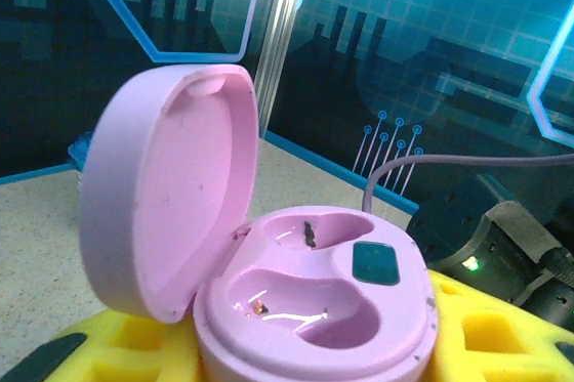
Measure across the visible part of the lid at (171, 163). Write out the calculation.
Real size ≈ 3.7 cm
Endpoints: (135, 312), (196, 65)
Apparent size = sqrt((196 - 135)^2 + (312 - 65)^2) = 254 px
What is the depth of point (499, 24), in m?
0.648
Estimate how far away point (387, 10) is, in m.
0.736
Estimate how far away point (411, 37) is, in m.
0.724
